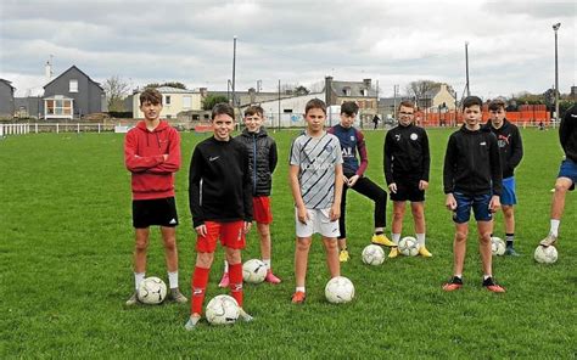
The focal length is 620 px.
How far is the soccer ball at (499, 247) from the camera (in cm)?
865.6
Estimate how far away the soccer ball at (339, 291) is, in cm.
652.3
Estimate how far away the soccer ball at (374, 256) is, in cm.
827.3
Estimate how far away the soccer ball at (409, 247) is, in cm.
879.7
